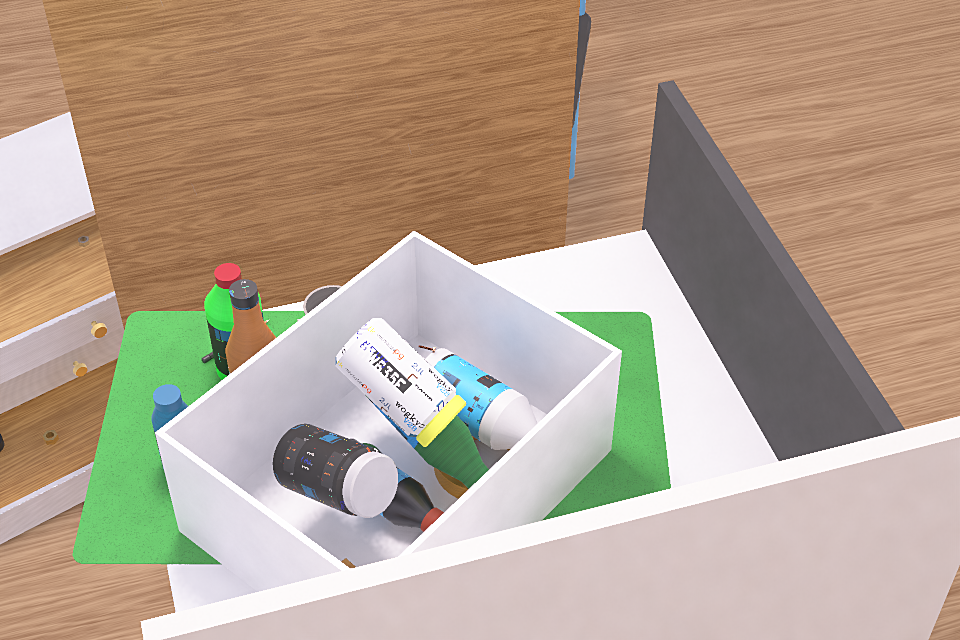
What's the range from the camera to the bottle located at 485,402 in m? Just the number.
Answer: 1.62
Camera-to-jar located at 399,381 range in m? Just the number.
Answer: 1.52
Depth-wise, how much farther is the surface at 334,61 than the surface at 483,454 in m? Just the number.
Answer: 0.34
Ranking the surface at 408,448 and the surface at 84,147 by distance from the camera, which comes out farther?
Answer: surface at 84,147
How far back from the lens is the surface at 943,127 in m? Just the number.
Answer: 3.60
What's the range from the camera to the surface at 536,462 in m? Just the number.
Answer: 1.53
